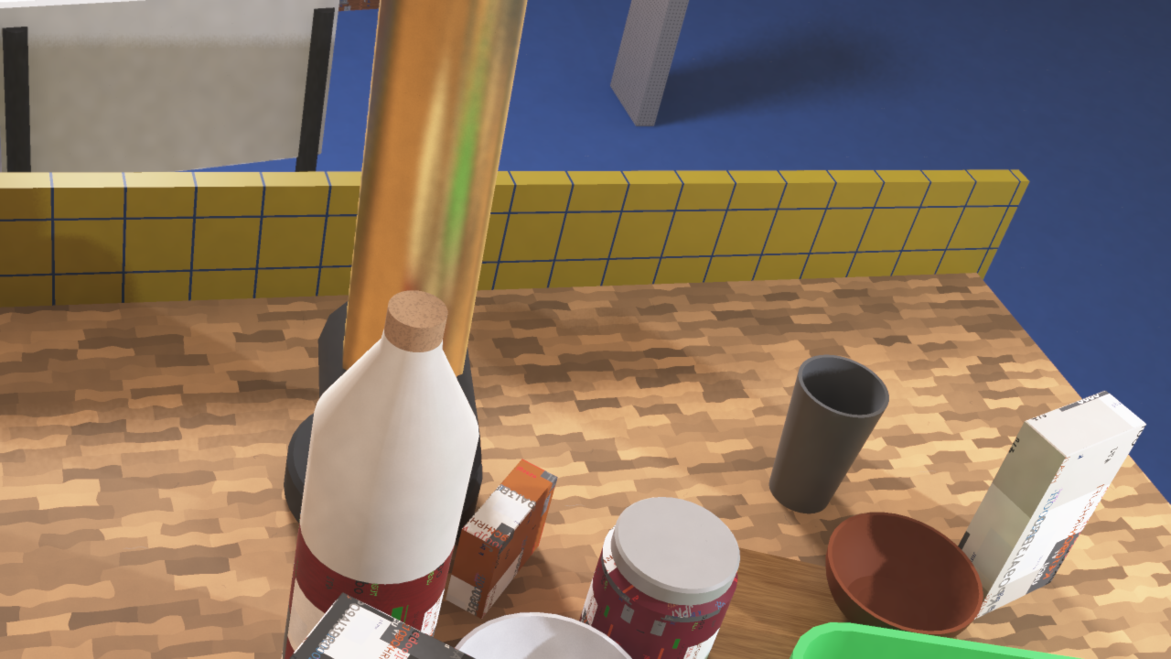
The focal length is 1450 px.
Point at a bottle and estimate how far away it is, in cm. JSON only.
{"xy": [385, 478], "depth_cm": 73.9}
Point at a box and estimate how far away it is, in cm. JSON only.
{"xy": [1047, 495], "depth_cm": 100.6}
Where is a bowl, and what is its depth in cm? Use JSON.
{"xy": [901, 576], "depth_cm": 108.9}
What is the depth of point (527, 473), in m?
1.00
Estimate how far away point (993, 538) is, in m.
1.05
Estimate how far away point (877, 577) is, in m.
1.09
